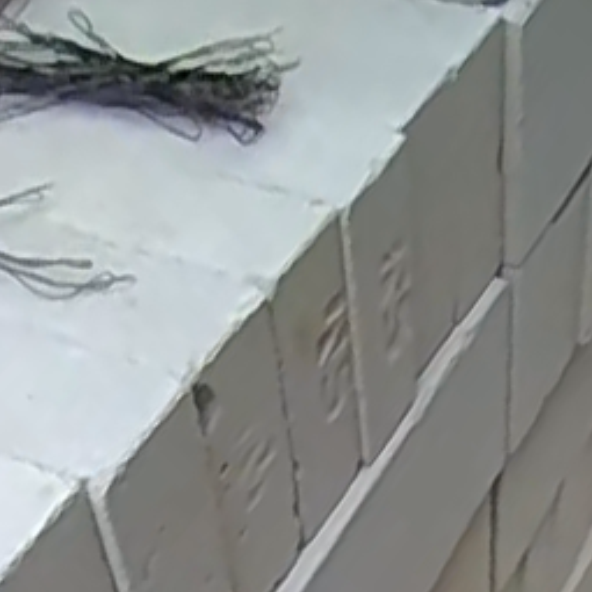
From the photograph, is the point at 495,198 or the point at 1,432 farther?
the point at 495,198

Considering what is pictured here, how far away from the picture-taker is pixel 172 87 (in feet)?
2.618

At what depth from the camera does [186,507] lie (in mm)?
639

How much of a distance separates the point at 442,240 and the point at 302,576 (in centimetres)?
23.0

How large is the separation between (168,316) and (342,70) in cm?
23.3

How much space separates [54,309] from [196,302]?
7.0cm

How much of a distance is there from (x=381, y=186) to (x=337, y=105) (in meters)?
0.067

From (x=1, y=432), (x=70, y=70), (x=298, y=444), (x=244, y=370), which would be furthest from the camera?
(x=70, y=70)

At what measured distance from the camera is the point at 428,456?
954 mm

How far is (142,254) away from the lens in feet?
2.245

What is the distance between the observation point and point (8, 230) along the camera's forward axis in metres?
0.711

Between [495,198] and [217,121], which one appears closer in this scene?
[217,121]

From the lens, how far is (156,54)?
0.821m

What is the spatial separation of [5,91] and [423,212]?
0.861 ft

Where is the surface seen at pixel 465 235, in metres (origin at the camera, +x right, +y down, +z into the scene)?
(0.111, -0.039, 0.888)

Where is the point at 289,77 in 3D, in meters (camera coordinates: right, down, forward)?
(-0.004, -0.126, 0.794)

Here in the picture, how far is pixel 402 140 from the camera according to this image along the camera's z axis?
29.62 inches

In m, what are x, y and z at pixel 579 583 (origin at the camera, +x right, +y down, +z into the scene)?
(0.324, 0.329, 1.511)

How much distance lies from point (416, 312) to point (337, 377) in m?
0.096

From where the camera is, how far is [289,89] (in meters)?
0.789

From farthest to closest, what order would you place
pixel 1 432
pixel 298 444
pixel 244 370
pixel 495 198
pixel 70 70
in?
pixel 495 198, pixel 70 70, pixel 298 444, pixel 244 370, pixel 1 432

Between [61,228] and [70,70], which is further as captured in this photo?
[70,70]

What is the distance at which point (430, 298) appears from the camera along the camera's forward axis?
85.0 centimetres
